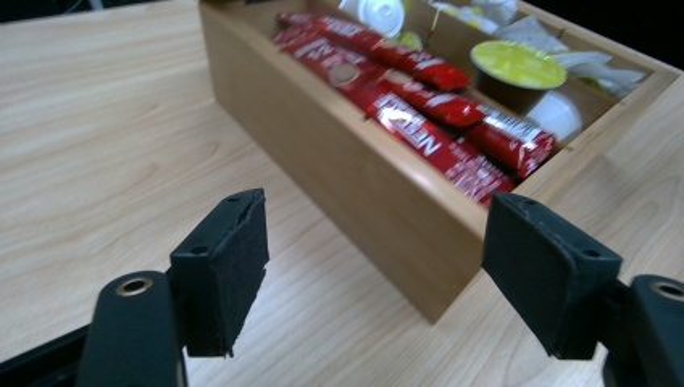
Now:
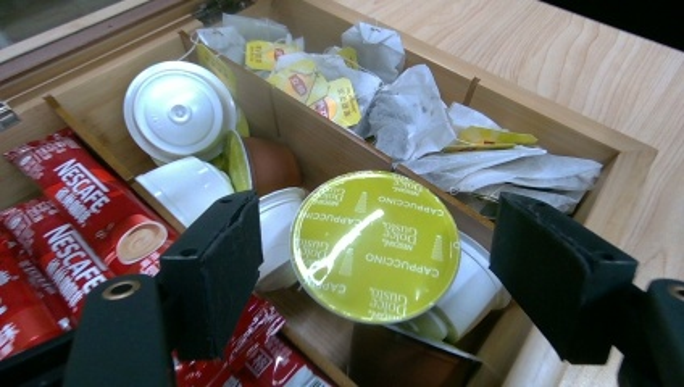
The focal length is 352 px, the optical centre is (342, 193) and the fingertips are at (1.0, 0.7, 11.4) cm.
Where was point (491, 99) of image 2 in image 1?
[572, 38]
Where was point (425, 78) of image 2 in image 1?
[532, 22]
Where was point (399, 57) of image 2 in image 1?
[511, 14]
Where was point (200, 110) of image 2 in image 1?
[396, 11]
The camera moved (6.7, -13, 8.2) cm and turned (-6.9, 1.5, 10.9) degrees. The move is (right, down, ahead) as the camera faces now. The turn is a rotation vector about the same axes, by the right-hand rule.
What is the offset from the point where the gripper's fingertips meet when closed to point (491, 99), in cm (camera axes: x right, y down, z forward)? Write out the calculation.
Same point in image 1: (572, 38)
Lens distortion: small
Corrected for the turn = (572, 38) rotated by (6.9, -1.5, -10.9) degrees = (536, -56)
Shift in y = -56 - 99 = -155 px
Pixels from centre = -56 - 193 = -249 px
Depth = (focal length * move down - pixels from centre * move ahead) / shift = (352 * (-13) - (-249) * 8.2) / (-155) = (-4576 - (-2041.8)) / (-155) = -2534.2 / (-155) = 16.3 cm
Right of the camera = (x - centre x) * depth / focal length = (491 - 342) * 16.3 / 352 = 6.9 cm
Down from the camera = (y - centre y) * depth / focal length = (99 - 193) * 16.3 / 352 = -4.4 cm
From the fingertips = (right, down, depth) - fingertips = (6.9, -4.4, 16.3) - (1.0, 0.7, 11.4) = (5.9, -5.1, 4.9) cm
Between the fingers? no
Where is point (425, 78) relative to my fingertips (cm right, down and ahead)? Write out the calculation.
Same point in image 1: (532, 22)
Lens distortion: small
Corrected for the turn = (532, 22) rotated by (6.9, -1.5, -10.9) degrees = (492, -66)
Shift in y = -66 - 78 = -144 px
Pixels from centre = -66 - 193 = -259 px
Depth = (focal length * move down - pixels from centre * move ahead) / shift = (352 * (-13) - (-259) * 8.2) / (-144) = (-4576 - (-2123.8)) / (-144) = -2452.2 / (-144) = 17.0 cm
Right of the camera = (x - centre x) * depth / focal length = (425 - 342) * 17.0 / 352 = 4.0 cm
Down from the camera = (y - centre y) * depth / focal length = (78 - 193) * 17.0 / 352 = -5.6 cm
From the fingertips = (right, down, depth) - fingertips = (4.0, -5.6, 17.0) - (1.0, 0.7, 11.4) = (3.0, -6.3, 5.6) cm
Between the fingers? no
